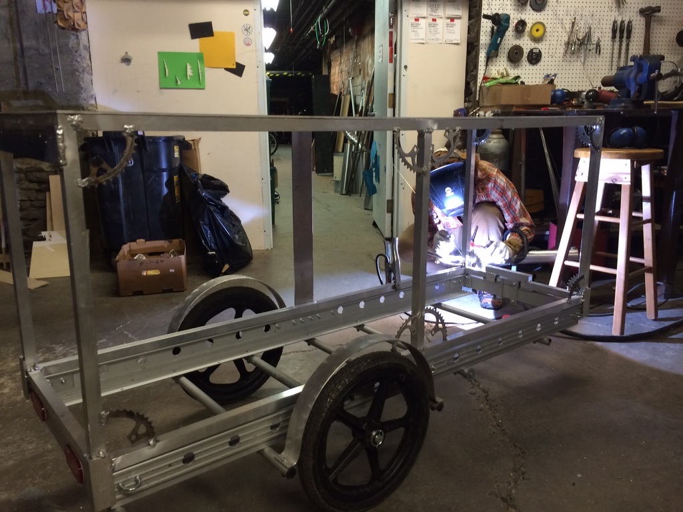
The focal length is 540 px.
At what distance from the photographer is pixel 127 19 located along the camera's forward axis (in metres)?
4.06

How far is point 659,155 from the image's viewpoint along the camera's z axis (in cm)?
285

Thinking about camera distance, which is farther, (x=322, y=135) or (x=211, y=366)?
(x=322, y=135)

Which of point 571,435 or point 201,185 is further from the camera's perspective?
point 201,185

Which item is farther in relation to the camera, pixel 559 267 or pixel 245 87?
pixel 245 87

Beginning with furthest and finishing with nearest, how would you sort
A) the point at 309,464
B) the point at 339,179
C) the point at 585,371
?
the point at 339,179 → the point at 585,371 → the point at 309,464

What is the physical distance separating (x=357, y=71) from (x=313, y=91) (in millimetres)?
1328

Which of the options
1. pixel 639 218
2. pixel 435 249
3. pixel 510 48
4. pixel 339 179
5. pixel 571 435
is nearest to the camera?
pixel 571 435

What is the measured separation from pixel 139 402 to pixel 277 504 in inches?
34.2

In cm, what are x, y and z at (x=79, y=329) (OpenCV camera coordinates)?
(-52, 15, 108)

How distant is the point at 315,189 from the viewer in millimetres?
8156

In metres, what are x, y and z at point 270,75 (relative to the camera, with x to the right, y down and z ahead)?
(-1.95, -4.95, 14.77)

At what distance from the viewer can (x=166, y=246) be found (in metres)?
3.83

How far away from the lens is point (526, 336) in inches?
80.4

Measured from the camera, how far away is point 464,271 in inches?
104

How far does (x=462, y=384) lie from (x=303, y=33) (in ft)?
34.1

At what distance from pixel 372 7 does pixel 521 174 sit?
4236mm

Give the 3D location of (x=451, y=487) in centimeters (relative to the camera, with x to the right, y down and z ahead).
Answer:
(34, 72, 168)

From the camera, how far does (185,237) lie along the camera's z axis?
4312mm

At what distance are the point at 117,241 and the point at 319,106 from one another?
6.39 metres

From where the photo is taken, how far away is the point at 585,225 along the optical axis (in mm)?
2334

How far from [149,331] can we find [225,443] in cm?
172

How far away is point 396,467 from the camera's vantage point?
1626 mm
